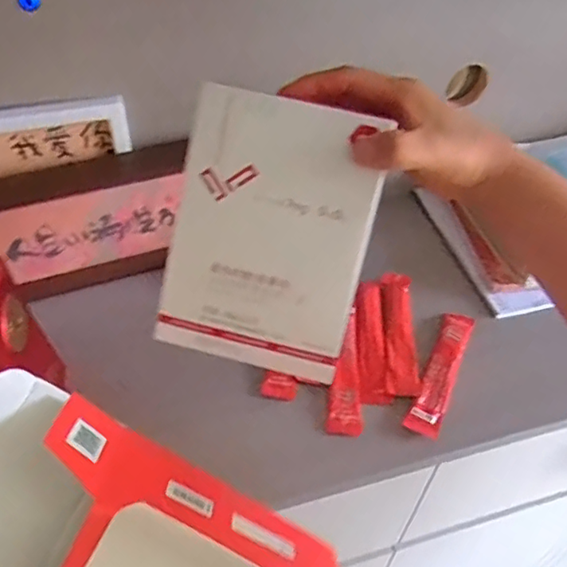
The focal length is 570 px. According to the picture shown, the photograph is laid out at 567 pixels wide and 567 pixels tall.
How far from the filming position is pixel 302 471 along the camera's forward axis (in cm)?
43.5

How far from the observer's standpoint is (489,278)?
60.4cm

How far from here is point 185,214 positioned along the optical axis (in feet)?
1.193

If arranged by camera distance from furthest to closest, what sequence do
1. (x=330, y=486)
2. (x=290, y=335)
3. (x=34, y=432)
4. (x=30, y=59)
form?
(x=30, y=59)
(x=330, y=486)
(x=290, y=335)
(x=34, y=432)

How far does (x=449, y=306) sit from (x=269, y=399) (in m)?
0.232

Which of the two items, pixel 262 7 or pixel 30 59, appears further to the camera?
pixel 30 59

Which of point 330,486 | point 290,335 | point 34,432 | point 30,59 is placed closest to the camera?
point 34,432

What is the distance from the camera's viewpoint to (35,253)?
0.549 metres

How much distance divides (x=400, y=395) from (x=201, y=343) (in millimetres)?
212

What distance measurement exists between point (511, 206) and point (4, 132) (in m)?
0.427

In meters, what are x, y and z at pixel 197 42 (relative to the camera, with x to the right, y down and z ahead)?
(-0.075, -0.209, 0.493)

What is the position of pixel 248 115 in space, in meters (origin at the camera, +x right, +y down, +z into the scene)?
(-0.022, -0.103, 0.349)

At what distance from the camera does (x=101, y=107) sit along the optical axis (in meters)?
0.518

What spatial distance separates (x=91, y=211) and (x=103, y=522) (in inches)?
13.05

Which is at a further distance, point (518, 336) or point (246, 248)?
point (518, 336)

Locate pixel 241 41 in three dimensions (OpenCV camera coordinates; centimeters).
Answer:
(-3.5, -20.5, 48.1)

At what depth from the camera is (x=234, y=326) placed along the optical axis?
1.212ft

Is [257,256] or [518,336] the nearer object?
[257,256]

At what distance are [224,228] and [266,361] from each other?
9.1 cm

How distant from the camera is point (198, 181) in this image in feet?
1.177

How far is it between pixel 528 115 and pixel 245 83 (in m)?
0.818

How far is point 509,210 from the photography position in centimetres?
35.6

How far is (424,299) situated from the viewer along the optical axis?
0.611 m
